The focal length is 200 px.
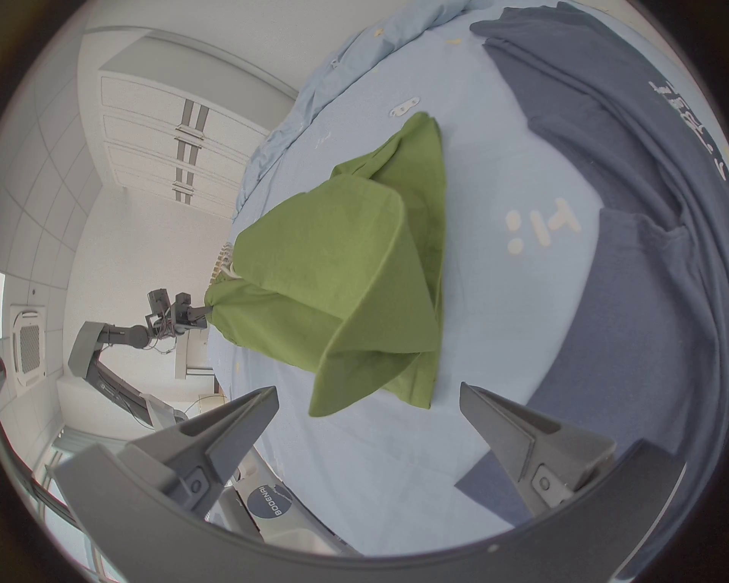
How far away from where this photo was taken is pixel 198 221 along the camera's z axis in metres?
1.947

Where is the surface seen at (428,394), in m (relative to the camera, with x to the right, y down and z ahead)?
(0.044, 0.070, 0.121)

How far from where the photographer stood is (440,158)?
0.147 meters

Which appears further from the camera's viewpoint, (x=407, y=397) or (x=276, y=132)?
(x=276, y=132)

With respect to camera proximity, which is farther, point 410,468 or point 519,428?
point 410,468

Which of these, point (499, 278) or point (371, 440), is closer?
point (499, 278)

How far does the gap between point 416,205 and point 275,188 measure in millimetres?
556

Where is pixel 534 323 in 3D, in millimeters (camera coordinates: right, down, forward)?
(99, 18, 91)

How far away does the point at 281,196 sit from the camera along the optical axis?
0.458 metres

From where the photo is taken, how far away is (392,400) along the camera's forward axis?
143mm

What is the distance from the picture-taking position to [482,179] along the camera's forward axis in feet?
0.417

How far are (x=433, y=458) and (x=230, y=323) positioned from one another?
0.368 meters

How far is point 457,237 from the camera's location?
0.445 feet

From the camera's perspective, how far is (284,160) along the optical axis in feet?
1.887

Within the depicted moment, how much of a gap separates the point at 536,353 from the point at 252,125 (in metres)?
1.641

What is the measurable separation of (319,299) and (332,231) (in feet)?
0.206

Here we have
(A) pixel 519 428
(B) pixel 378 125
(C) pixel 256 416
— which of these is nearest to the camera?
(A) pixel 519 428

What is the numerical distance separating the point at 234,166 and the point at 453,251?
1.897 metres

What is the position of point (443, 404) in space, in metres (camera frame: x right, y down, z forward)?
(0.055, 0.077, 0.117)

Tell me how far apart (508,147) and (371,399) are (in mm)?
241

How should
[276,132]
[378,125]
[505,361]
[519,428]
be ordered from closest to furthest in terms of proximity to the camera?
[519,428] < [505,361] < [378,125] < [276,132]

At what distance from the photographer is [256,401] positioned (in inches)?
2.73

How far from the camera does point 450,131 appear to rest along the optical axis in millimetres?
154
